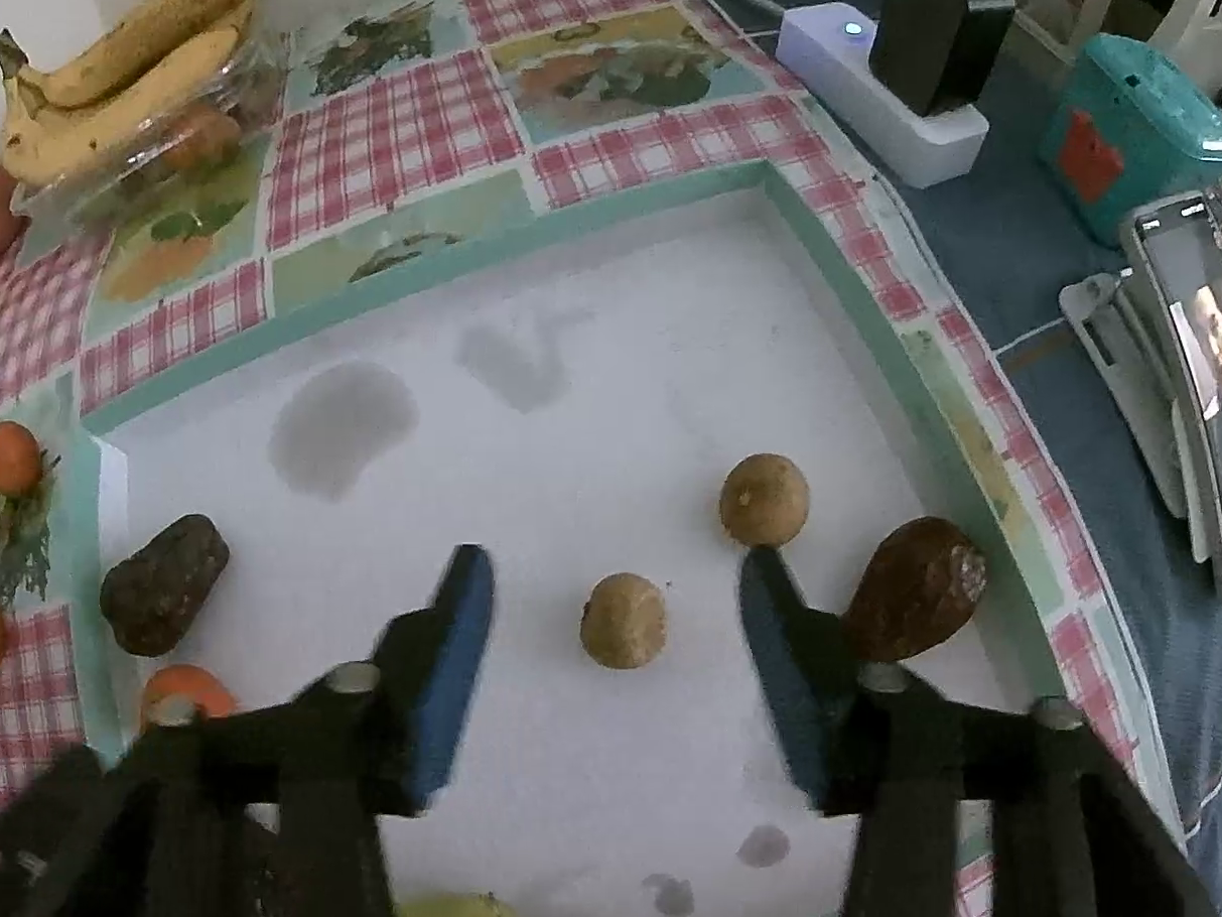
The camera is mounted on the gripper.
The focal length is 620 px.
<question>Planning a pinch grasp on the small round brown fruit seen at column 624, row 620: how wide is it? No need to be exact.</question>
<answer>2cm</answer>
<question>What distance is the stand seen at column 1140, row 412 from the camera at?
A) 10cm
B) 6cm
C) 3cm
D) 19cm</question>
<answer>D</answer>
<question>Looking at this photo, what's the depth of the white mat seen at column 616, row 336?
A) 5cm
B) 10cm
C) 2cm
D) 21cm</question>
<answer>D</answer>
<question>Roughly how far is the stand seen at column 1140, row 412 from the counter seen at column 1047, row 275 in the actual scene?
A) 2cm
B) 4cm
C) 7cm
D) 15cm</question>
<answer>C</answer>
